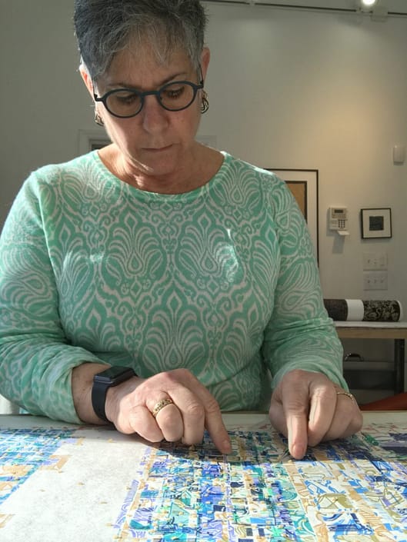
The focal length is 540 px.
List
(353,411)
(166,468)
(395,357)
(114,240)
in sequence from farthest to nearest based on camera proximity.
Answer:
(395,357)
(114,240)
(353,411)
(166,468)

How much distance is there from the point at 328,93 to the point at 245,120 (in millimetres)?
660

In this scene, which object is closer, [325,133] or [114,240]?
[114,240]

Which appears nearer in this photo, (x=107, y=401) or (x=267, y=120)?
(x=107, y=401)

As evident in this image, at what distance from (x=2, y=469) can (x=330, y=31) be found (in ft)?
13.5

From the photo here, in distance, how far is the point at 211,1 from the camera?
153 inches

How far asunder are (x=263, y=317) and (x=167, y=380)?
12.6 inches

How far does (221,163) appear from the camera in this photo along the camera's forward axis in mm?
1048

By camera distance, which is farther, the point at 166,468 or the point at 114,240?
the point at 114,240

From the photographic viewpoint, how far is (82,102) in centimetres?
382

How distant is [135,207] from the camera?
0.95m

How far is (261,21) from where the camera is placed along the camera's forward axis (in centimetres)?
395

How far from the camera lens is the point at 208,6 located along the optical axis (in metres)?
3.90

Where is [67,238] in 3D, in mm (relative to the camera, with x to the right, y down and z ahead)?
(-230, -55, 907)

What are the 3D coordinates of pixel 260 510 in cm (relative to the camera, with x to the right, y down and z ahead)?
(5, 20, 45)

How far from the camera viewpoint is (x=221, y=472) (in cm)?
54

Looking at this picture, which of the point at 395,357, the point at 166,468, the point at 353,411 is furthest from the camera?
the point at 395,357

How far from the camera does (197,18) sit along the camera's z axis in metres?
0.85

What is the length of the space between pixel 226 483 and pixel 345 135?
3.80 meters

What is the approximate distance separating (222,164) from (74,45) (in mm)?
3256

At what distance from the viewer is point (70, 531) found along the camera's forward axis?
0.40 metres

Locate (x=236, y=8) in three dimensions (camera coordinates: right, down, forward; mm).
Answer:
(242, -1926, 3926)

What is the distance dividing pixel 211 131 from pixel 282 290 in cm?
313
